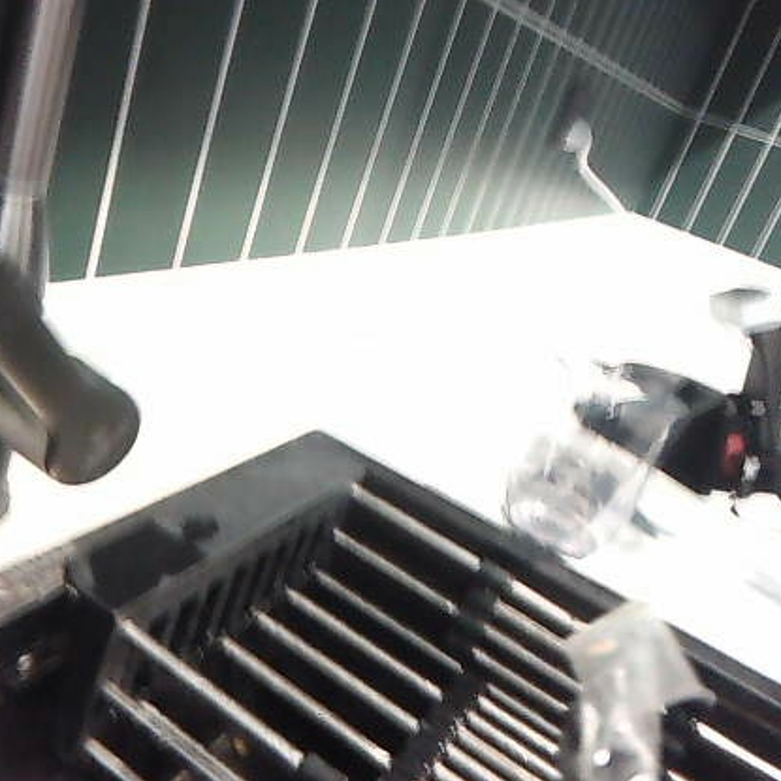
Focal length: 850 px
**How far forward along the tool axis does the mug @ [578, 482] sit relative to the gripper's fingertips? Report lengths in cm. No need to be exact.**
34 cm

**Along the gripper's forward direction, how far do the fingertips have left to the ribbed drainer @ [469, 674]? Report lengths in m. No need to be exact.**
0.27 m

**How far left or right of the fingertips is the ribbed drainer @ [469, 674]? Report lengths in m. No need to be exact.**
0.08 m right

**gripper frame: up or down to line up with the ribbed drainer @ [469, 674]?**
down

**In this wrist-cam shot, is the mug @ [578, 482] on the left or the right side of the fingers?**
right

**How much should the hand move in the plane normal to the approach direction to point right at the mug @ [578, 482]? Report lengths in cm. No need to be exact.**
15 cm right; 20 cm down

